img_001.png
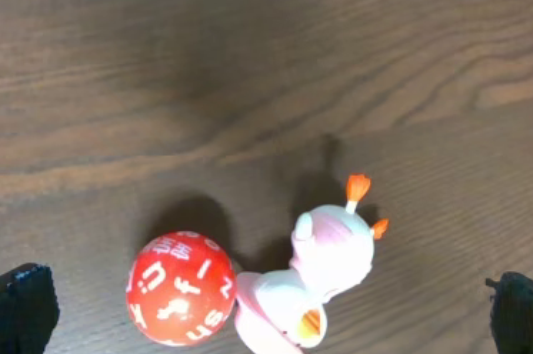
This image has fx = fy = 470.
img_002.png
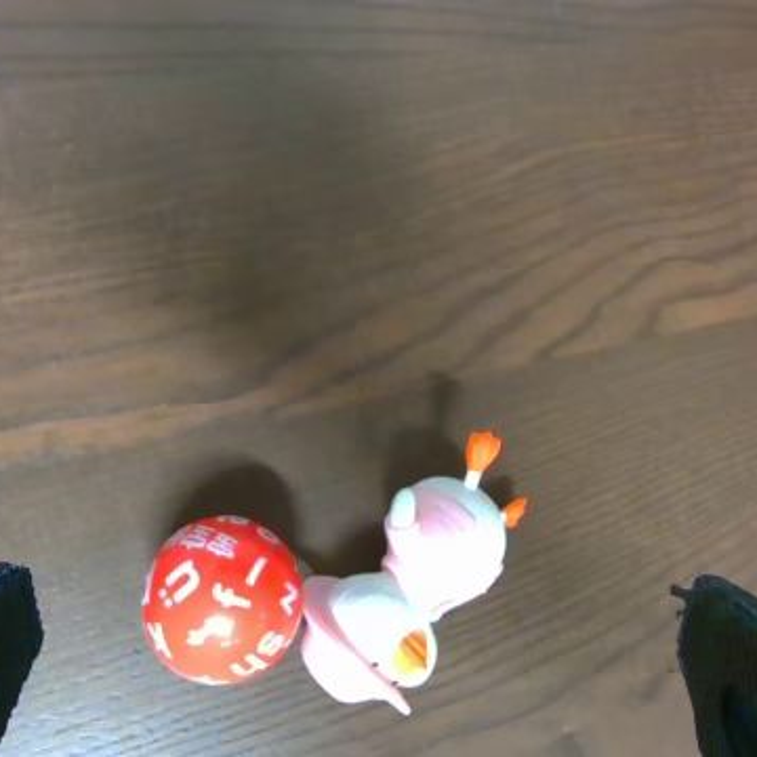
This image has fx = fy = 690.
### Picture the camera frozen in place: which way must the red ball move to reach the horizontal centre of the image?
right

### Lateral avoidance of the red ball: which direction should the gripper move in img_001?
right

